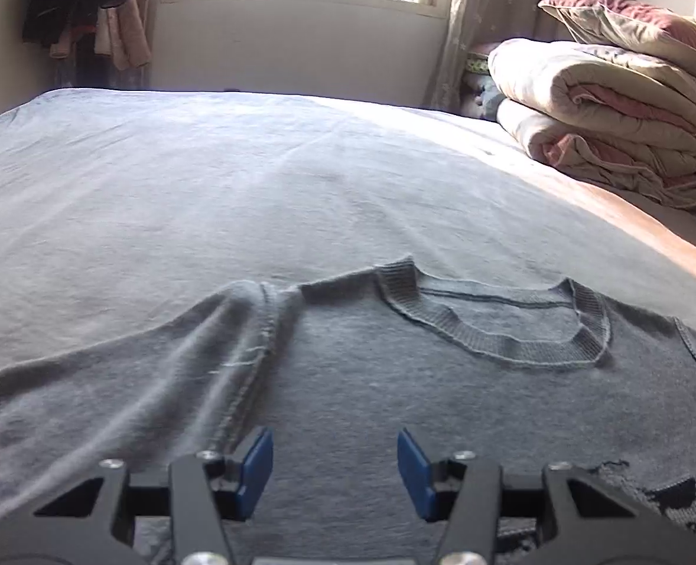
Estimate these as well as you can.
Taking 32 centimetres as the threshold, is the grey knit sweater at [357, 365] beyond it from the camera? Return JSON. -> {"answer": false}
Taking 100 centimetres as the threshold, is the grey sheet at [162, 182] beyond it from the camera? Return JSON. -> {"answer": false}
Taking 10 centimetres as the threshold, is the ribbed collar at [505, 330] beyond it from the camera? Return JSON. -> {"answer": true}
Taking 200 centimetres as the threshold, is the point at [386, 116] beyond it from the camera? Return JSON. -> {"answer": false}
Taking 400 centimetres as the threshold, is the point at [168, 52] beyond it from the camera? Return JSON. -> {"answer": false}
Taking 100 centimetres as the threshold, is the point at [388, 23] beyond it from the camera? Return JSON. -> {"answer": true}
